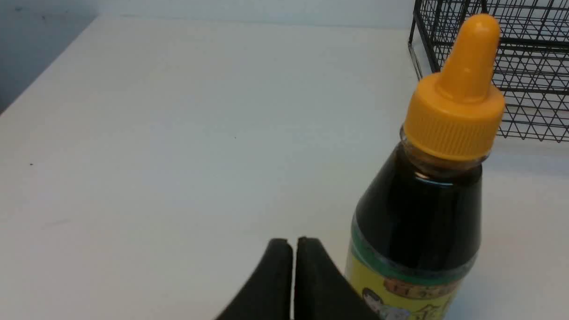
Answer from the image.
Could you estimate how far pixel x=410, y=171 is from the camera?
14.9 centimeters

How far does the camera sit from pixel x=145, y=212?
30.8 centimeters

Depth reading at pixel x=547, y=182?
34.2 centimeters

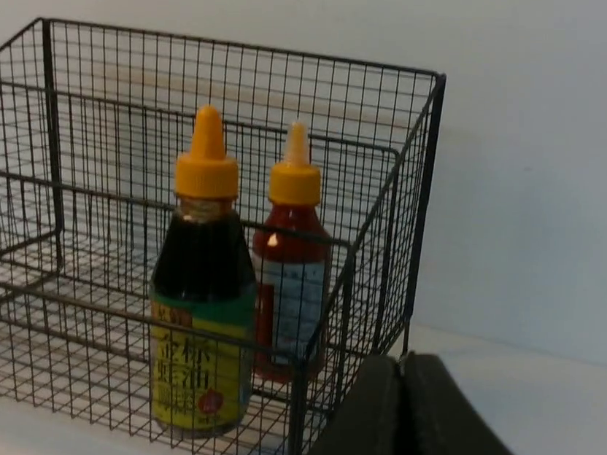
Could you estimate how far pixel x=343, y=417 is from the camera?
9.2 centimeters

How far does the camera sit from pixel x=522, y=24?
50.5 centimeters

Depth reading at pixel x=251, y=294?
38.3 centimeters

